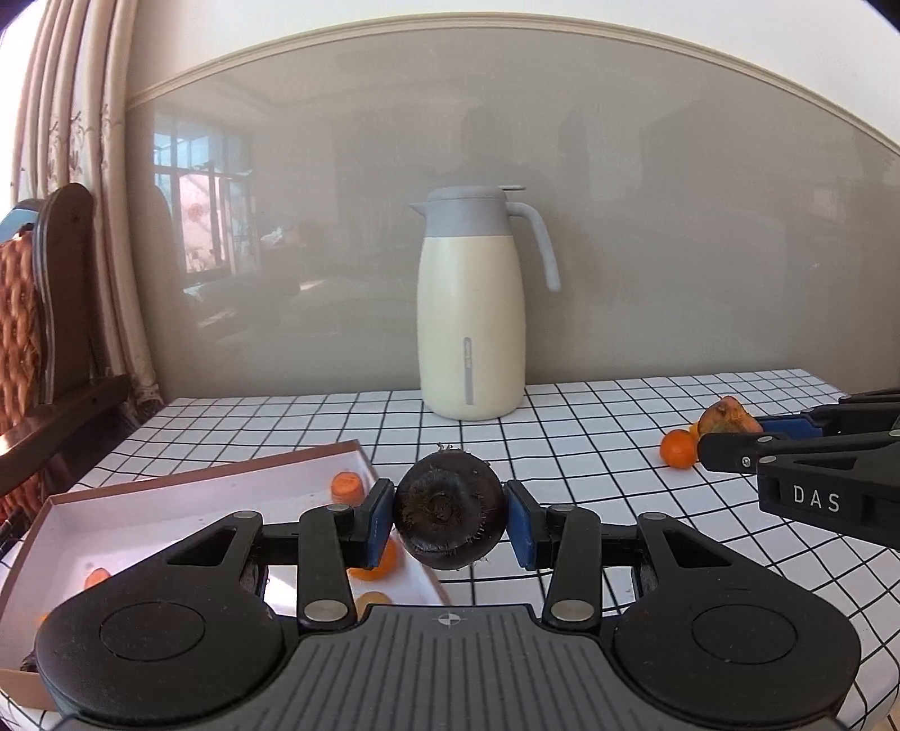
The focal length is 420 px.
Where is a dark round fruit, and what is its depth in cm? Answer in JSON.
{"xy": [451, 498], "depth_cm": 13.3}
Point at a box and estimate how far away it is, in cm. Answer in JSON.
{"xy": [113, 526], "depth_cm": 29.0}
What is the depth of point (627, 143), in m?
0.503
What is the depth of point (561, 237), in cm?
55.7
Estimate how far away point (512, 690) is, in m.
0.044
